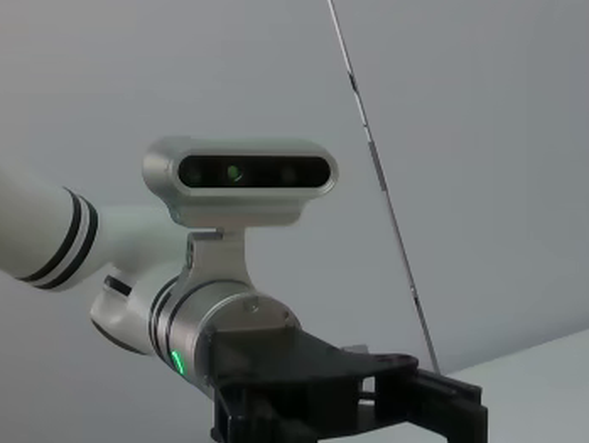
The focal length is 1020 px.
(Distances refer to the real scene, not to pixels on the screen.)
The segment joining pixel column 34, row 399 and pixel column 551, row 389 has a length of seventeen inches.
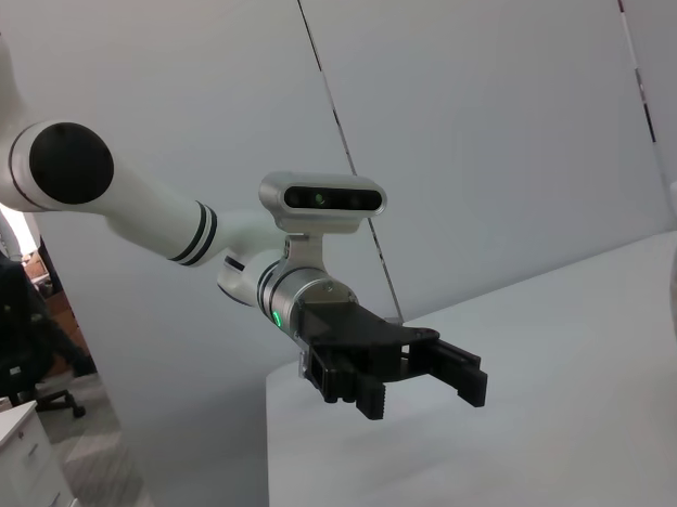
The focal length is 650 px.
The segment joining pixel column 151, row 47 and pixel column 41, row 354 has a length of one hundred three inches.
